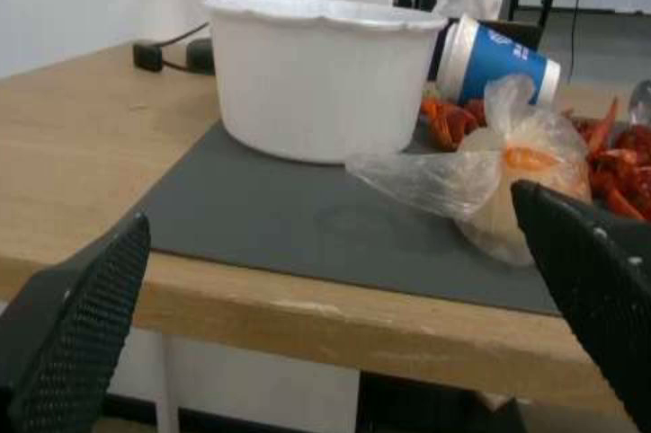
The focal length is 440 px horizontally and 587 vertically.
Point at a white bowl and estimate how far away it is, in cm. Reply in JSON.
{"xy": [319, 75], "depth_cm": 33.5}
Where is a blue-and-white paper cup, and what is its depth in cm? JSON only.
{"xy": [493, 62], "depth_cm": 49.7}
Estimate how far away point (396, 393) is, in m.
1.21
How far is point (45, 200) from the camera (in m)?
0.30
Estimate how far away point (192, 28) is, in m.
0.87
